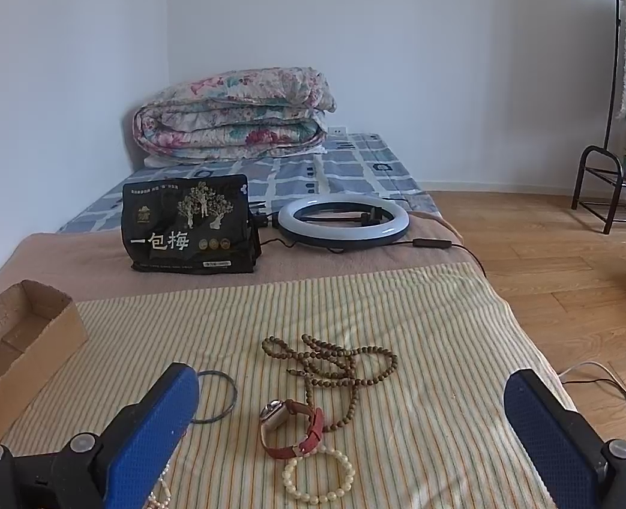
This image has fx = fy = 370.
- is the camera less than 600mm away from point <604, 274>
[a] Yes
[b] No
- b
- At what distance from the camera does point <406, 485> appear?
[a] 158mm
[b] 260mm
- b
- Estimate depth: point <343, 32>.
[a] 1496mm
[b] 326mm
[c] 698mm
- a
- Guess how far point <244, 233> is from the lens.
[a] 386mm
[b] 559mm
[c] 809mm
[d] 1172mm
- b
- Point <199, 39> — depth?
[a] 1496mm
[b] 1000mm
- a
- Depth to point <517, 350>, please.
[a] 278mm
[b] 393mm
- b
